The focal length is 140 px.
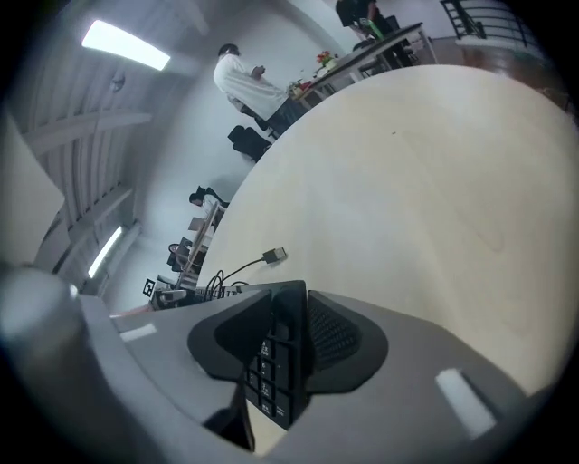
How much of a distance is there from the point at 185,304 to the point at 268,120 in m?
1.527

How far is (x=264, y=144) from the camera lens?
81.79 inches

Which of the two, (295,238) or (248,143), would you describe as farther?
(248,143)

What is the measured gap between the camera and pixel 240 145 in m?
2.002

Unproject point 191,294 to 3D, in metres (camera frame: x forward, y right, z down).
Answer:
(0.305, -0.269, 0.178)

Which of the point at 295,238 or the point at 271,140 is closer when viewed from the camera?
the point at 295,238

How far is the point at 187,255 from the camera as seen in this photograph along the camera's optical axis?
1.769 metres

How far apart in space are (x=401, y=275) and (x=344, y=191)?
10.1 cm

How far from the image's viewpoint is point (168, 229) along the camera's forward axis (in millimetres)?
2732

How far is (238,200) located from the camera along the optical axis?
0.528 m

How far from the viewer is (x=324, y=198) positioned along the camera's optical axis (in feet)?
0.538

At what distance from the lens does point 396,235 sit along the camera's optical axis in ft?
0.283

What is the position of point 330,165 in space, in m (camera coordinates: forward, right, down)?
(0.181, 0.058, -0.091)

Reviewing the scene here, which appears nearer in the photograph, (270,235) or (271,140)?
(270,235)

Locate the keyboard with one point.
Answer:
[277, 362]

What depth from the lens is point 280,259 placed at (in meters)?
0.179

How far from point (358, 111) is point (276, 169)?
23.5 centimetres

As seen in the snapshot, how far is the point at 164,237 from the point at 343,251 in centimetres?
430.7
